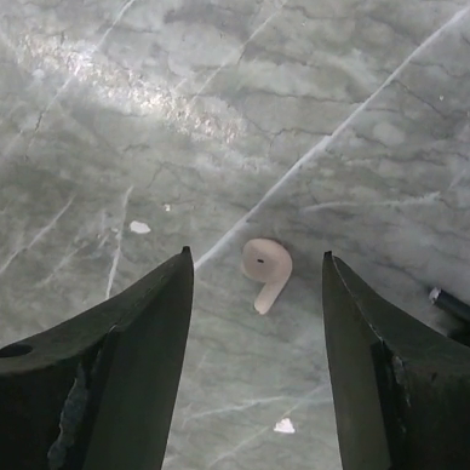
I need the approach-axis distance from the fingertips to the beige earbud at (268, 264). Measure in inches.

The forward offset of the beige earbud at (268, 264) from the gripper's fingertips along the gripper's axis is 0.6 in.

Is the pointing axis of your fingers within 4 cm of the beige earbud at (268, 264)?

yes

